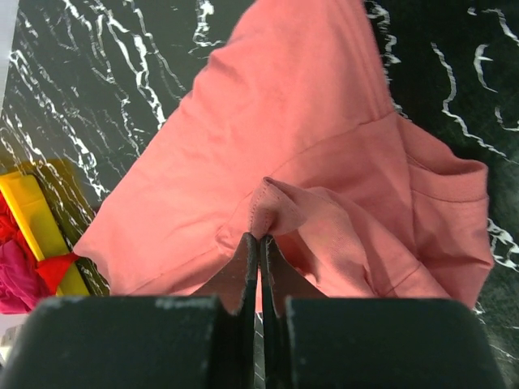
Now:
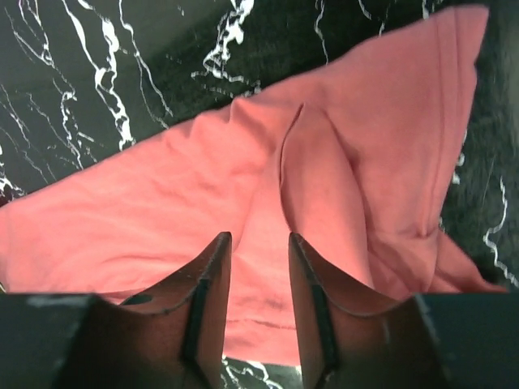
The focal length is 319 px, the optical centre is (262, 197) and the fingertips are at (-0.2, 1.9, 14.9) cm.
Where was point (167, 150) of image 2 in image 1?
[183, 116]
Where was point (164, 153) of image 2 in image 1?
[182, 120]
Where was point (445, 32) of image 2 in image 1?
out of view
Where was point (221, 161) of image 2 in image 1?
[217, 112]
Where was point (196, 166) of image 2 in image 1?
[204, 123]
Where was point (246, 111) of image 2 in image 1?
[219, 58]
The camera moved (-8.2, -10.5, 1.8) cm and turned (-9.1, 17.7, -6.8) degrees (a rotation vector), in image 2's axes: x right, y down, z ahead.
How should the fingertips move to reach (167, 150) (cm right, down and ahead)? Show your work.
Same point in image 1: (183, 116)
Lens distortion: small
Without the rotation = (183, 116) rotated by (9.1, -17.7, 6.8) degrees = (73, 26)
Shift in y = 26 - 150 = -124 px
Pixels from centre = 26 - 197 = -171 px
Depth = (focal length * move down - pixels from centre * move ahead) / shift = (319 * (-10.5) - (-171) * 1.8) / (-124) = (-3349.5 - (-307.8)) / (-124) = -3041.7 / (-124) = 24.5 cm
Right of the camera = (x - centre x) * depth / focal length = (167 - 262) * 24.5 / 319 = -7.3 cm
Down from the camera = (y - centre y) * depth / focal length = (150 - 197) * 24.5 / 319 = -3.6 cm
Offset = (right, down, depth) - fingertips = (-7.3, -3.6, 24.5) - (-0.2, 1.9, 14.9) = (-7.1, -5.5, 9.6) cm
Between the fingers? no
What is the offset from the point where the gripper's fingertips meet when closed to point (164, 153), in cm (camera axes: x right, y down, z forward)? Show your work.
Same point in image 1: (182, 120)
Lens distortion: small
Without the rotation = (182, 120) rotated by (9.1, -17.7, 6.8) degrees = (71, 30)
Shift in y = 30 - 153 = -123 px
Pixels from centre = 30 - 197 = -167 px
Depth = (focal length * move down - pixels from centre * move ahead) / shift = (319 * (-10.5) - (-167) * 1.8) / (-123) = (-3349.5 - (-300.6)) / (-123) = -3048.9 / (-123) = 24.8 cm
Right of the camera = (x - centre x) * depth / focal length = (164 - 262) * 24.8 / 319 = -7.6 cm
Down from the camera = (y - centre y) * depth / focal length = (153 - 197) * 24.8 / 319 = -3.4 cm
Offset = (right, down, depth) - fingertips = (-7.6, -3.4, 24.8) - (-0.2, 1.9, 14.9) = (-7.4, -5.3, 9.9) cm
Between the fingers? no
